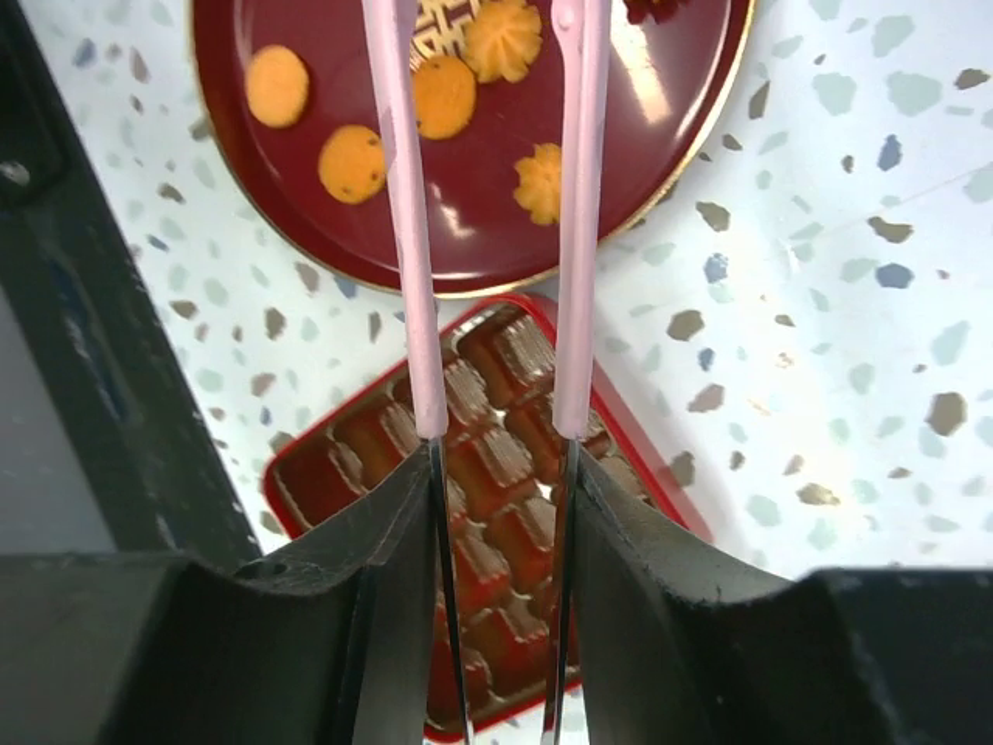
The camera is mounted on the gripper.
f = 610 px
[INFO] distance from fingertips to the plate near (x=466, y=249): 0.21 m
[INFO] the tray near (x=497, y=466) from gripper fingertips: 0.19 m
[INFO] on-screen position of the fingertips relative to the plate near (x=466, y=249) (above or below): below
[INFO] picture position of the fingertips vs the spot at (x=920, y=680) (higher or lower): higher
